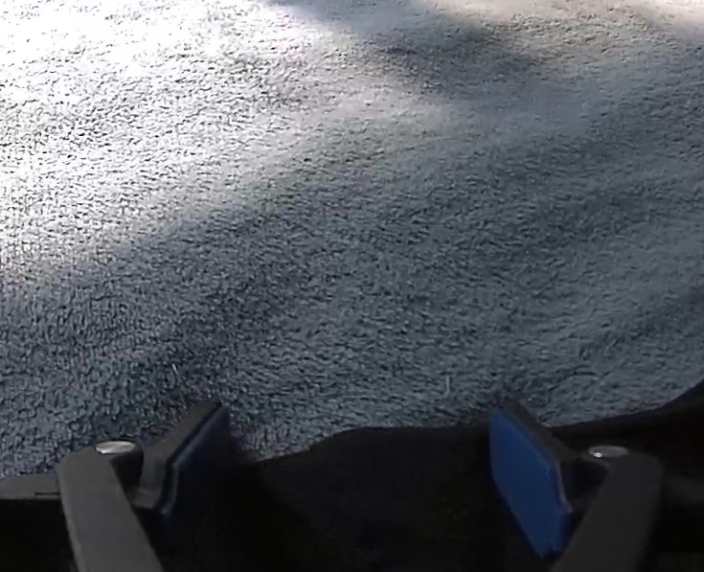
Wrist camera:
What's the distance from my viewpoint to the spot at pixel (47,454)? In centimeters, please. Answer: 14.8 cm.
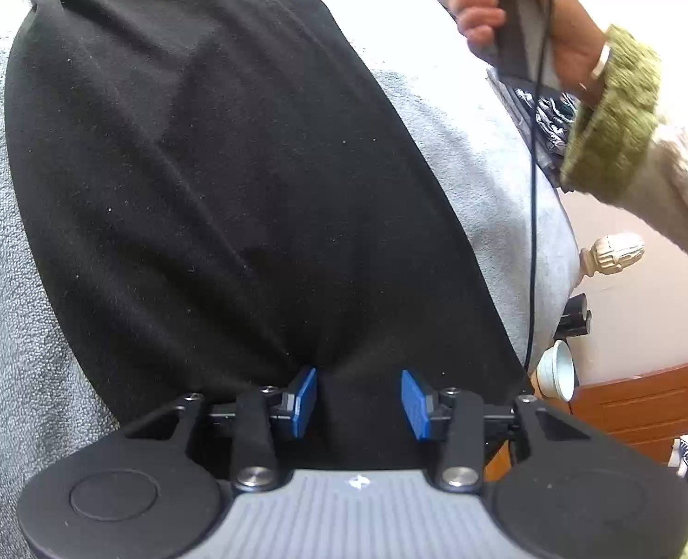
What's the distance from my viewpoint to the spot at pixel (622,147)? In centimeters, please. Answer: 17.7 cm.
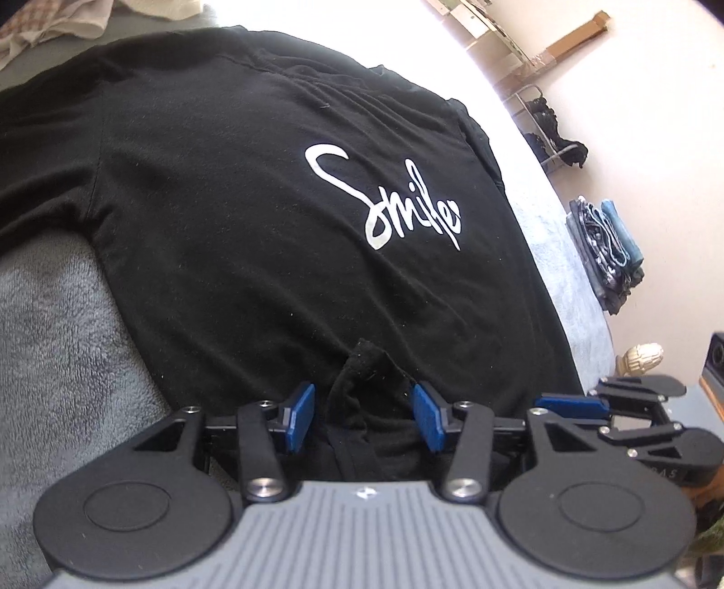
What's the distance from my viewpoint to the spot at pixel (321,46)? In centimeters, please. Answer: 25.5 cm.
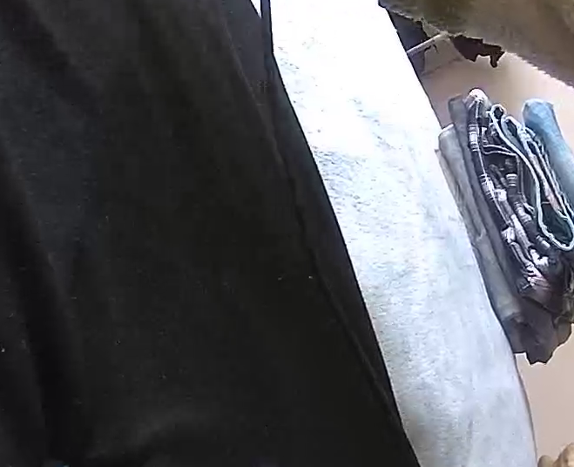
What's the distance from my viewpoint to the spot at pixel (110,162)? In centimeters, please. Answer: 21.1 cm.
